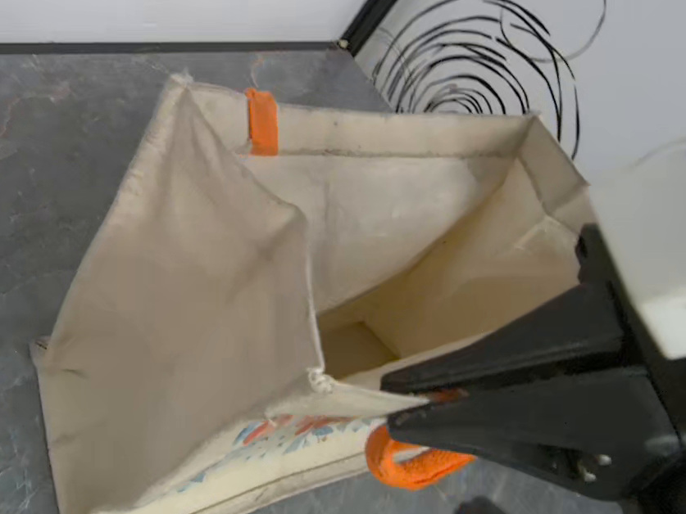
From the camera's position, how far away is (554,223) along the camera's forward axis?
0.395 m

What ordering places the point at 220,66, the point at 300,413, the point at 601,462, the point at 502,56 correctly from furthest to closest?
the point at 502,56 > the point at 220,66 > the point at 300,413 > the point at 601,462

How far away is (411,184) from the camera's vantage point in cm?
36.3

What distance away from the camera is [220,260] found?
233mm

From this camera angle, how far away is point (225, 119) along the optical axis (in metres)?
0.251

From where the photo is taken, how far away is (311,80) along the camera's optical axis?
771 mm

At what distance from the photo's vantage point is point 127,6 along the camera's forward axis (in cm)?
57.8

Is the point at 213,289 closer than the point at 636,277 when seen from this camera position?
No

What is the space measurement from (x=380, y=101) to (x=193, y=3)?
1.059 ft

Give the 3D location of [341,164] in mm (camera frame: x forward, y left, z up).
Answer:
(319, 4, 50)

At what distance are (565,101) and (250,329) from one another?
26.79 inches

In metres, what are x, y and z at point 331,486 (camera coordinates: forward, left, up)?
(0.463, 0.015, -0.168)

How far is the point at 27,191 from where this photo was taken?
0.414 metres

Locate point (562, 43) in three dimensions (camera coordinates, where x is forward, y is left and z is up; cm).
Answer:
(77.2, -26.2, 25.5)

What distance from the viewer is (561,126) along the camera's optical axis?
0.797 metres

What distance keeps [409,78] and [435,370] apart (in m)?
0.752

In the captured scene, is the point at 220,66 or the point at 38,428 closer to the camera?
the point at 38,428

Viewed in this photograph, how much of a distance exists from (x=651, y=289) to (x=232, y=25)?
0.690 meters

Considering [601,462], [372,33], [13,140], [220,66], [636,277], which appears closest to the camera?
[636,277]

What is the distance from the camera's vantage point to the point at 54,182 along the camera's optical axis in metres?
0.434

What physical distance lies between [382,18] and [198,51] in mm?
344

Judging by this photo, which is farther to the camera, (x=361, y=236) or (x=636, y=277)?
(x=361, y=236)

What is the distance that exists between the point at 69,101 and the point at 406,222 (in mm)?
348
